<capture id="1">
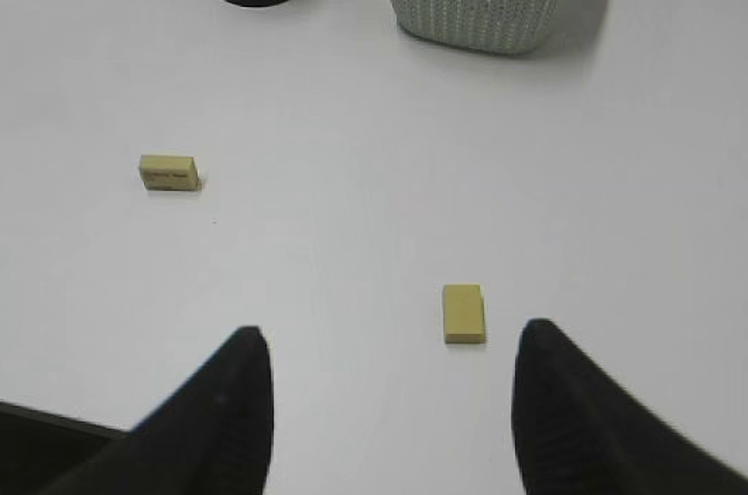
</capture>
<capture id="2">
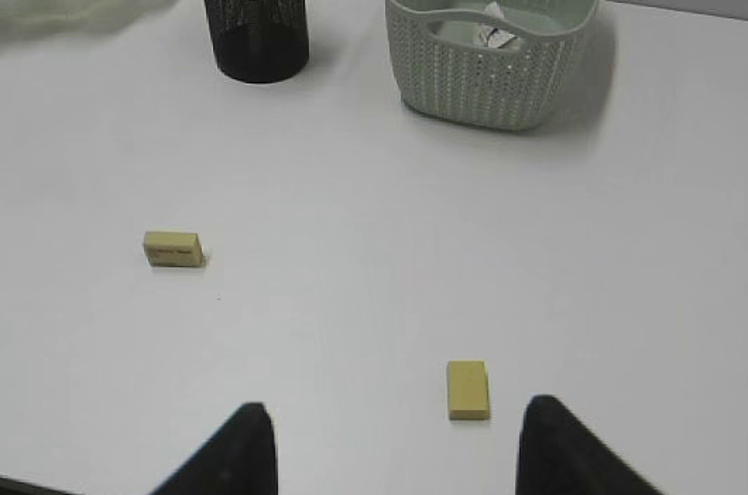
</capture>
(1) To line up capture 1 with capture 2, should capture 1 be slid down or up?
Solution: Down
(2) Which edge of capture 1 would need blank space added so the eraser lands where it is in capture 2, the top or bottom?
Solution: Top
